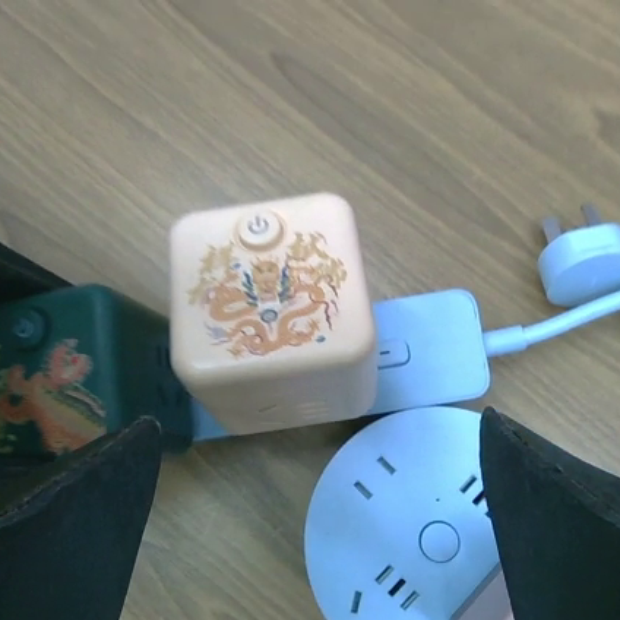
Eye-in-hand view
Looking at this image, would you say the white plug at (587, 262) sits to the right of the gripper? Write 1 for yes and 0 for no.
1
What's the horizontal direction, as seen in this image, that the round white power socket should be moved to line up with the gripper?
left
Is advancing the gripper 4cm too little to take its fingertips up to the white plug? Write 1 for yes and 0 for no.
1
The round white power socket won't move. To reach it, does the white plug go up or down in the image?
down
